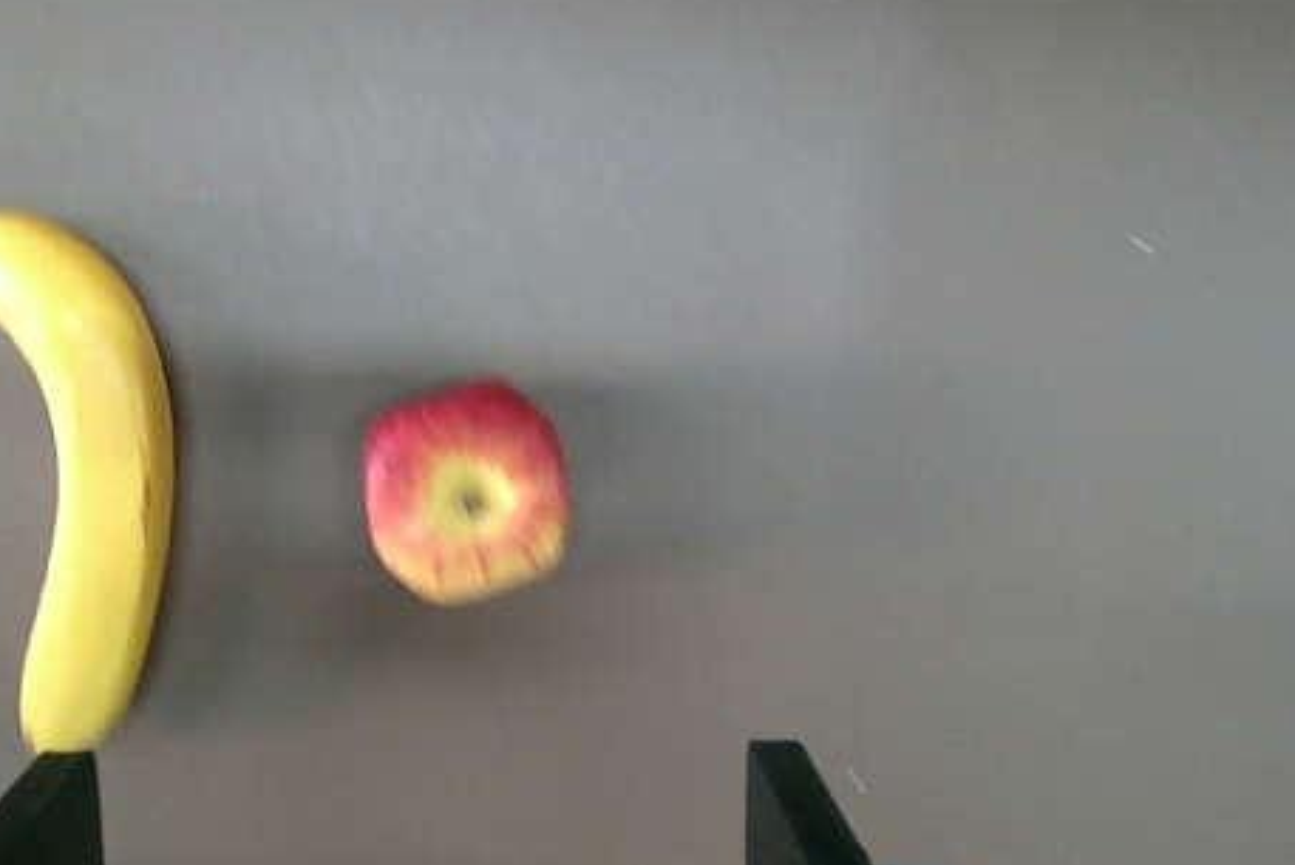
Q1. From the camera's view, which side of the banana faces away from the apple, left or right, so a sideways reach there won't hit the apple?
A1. left

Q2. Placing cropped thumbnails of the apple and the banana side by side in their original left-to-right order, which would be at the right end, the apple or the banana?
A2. the apple

